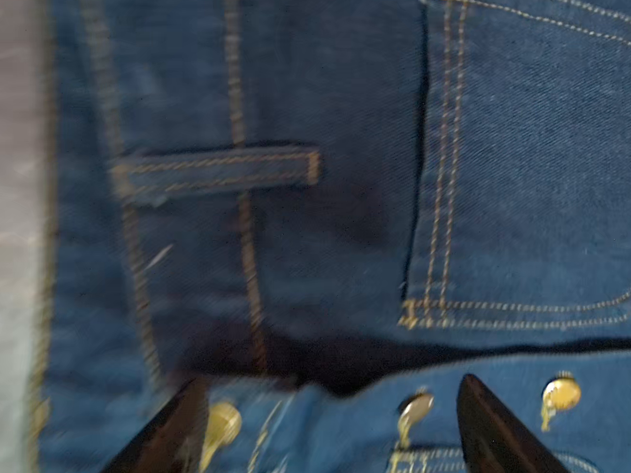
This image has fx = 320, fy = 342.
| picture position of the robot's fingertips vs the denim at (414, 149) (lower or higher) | Lower. |
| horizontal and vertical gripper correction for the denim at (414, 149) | Right 1 inch / up 2 inches. |
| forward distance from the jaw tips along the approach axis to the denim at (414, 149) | 2 inches. |
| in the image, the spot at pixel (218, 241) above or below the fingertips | Above. |
